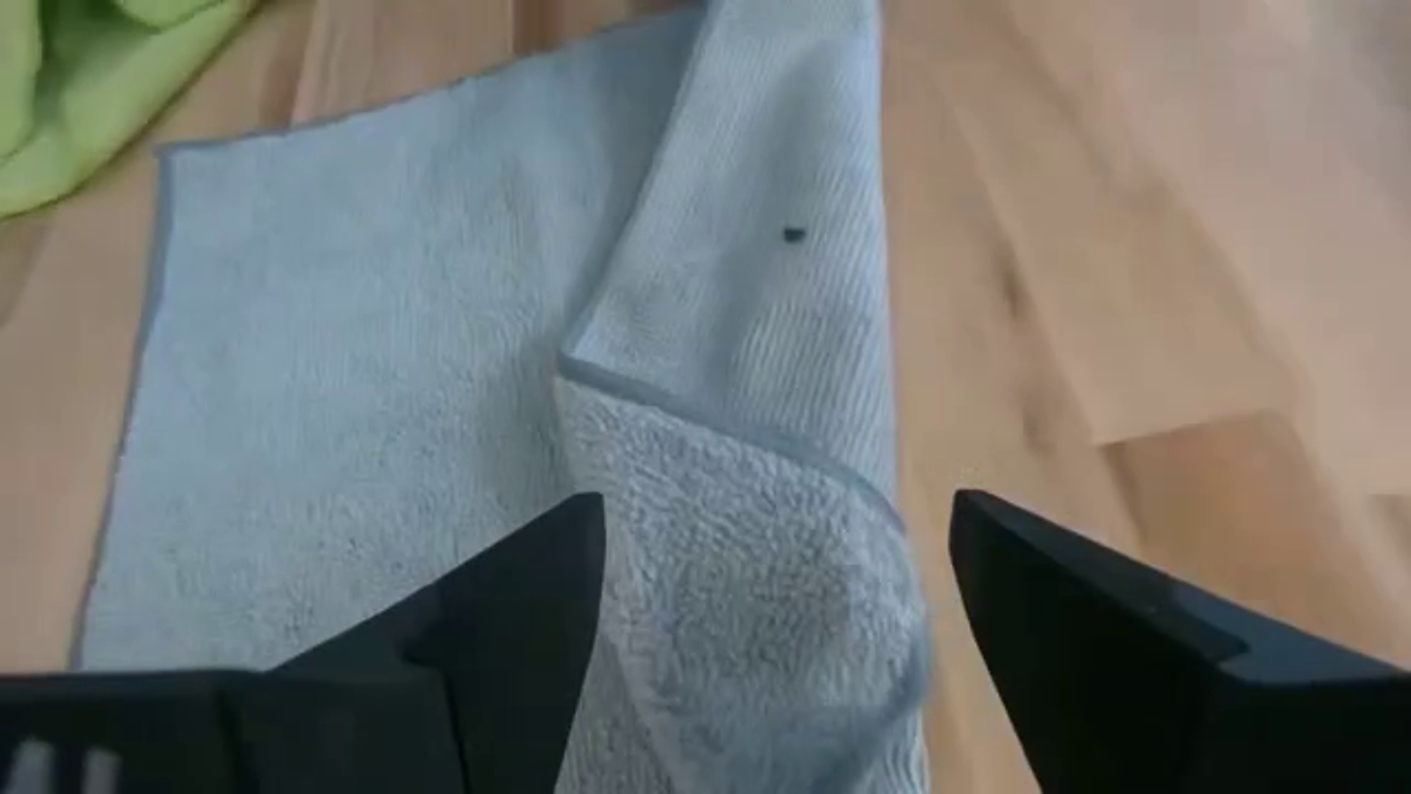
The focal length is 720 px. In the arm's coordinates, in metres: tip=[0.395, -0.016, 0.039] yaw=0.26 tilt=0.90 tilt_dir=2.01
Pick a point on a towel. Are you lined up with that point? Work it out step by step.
Towel: at (516, 298)
Where the gripper would land, going straight down: (813, 598)
Offset right in the picture ≈ -0.078 m
Offset up in the picture ≈ 0.086 m
Picture right, in the arm's axes = (cos(yaw), sin(yaw)) = (cos(0.26), sin(0.26)) = (0.966, 0.257)
Picture up, in the arm's axes = (-sin(yaw), cos(yaw)) = (-0.257, 0.966)
Move = offset right × picture right + offset up × picture up = -0.078 × (0.966, 0.257) + 0.086 × (-0.257, 0.966) = (-0.097, 0.063) m
Target = tip + move = (0.395, -0.016) + (-0.097, 0.063) = (0.298, 0.047) m
Distance to move = √((-0.097)² + 0.063²) = 0.116 m
Lined up (within 0.02 m)? 0.116 ≥ 0.02, so no
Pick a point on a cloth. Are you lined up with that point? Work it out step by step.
Cloth: at (100, 56)
Where the gripper would land, going straight down: (813, 598)
Offset right in the picture ≈ -0.266 m
Offset up in the picture ≈ 0.217 m
Picture right, in the arm's axes = (cos(yaw), sin(yaw)) = (cos(0.26), sin(0.26)) = (0.966, 0.257)
Picture up, in the arm's axes = (-sin(yaw), cos(yaw)) = (-0.257, 0.966)
Move = offset right × picture right + offset up × picture up = -0.266 × (0.966, 0.257) + 0.217 × (-0.257, 0.966) = (-0.313, 0.141) m
Target = tip + move = (0.395, -0.016) + (-0.313, 0.141) = (0.082, 0.125) m
Distance to move = √((-0.313)² + 0.141²) = 0.343 m
Lined up (within 0.02 m)? 0.343 ≥ 0.02, so no
